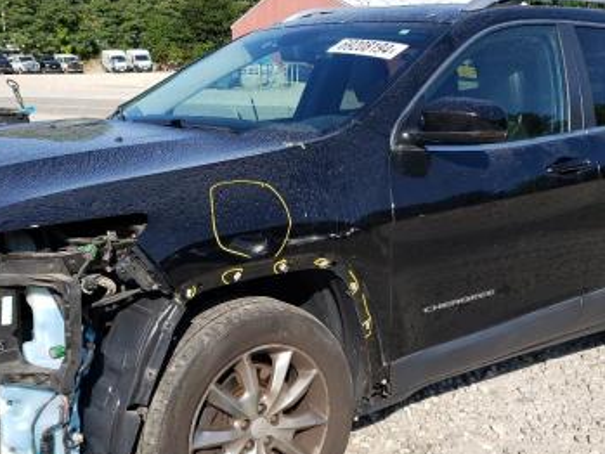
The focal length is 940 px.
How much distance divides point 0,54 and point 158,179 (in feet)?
231

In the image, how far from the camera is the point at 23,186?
3026mm

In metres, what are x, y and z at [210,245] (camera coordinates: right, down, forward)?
(-0.31, 0.06, 3.16)

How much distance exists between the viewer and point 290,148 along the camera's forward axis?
3.54 metres

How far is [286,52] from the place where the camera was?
4.54 meters

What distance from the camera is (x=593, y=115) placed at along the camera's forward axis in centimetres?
460

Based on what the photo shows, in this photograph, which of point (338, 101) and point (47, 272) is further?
point (338, 101)

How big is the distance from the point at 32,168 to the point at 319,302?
3.99 ft

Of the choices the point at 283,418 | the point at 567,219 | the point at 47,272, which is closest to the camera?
the point at 47,272

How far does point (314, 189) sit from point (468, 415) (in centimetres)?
189

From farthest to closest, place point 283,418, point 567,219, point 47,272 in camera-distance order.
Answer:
point 567,219, point 283,418, point 47,272

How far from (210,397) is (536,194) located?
1.82 metres

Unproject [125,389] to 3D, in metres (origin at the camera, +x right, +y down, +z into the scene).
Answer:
(-0.58, 0.54, 3.07)

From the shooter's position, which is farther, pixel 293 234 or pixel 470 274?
pixel 470 274

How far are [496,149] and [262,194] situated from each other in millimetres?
1263

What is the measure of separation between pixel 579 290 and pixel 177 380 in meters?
2.27

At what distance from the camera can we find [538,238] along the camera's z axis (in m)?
4.23

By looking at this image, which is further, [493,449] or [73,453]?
[493,449]

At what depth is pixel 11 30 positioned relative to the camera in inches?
3085

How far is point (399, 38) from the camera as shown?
4.15m

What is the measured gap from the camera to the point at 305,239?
340 cm

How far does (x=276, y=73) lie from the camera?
4.42 meters

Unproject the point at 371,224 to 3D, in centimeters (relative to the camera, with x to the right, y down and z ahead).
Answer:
(26, -1, 359)
